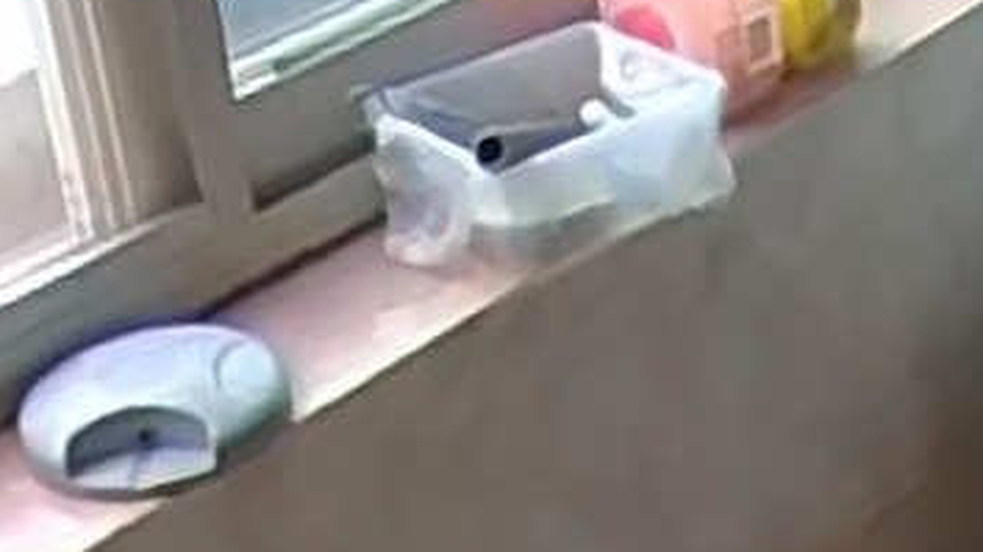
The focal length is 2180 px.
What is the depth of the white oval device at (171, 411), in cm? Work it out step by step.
Opposite edges: (24, 455), (286, 367)
Real size ≈ 12.9 cm
Size in the image = √((286 - 24)² + (455 - 367)²) = 276 px
Distance from the camera = focal length × real size / size in the image = 2180 × 12.9 / 276 = 101.9 cm
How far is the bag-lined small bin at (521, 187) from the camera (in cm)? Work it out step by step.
Opposite edges: (384, 206), (723, 86)
Real size ≈ 19.6 cm
Size in the image = √((723 - 384)² + (206 - 86)²) = 360 px
Distance from the camera = focal length × real size / size in the image = 2180 × 19.6 / 360 = 118.7 cm
